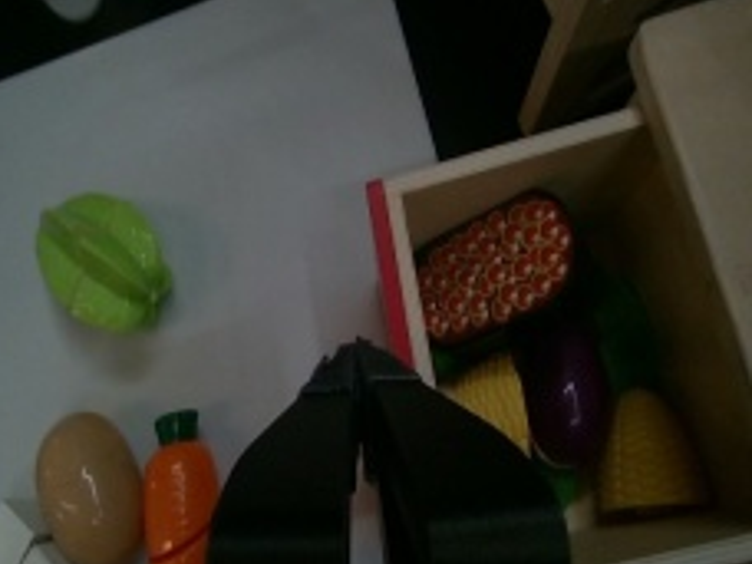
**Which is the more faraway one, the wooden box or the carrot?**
the carrot

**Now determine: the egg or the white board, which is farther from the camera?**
the white board

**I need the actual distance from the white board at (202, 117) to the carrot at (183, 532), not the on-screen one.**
17.6 centimeters

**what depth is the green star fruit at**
24.5 centimeters

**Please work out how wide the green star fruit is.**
5.5 centimeters

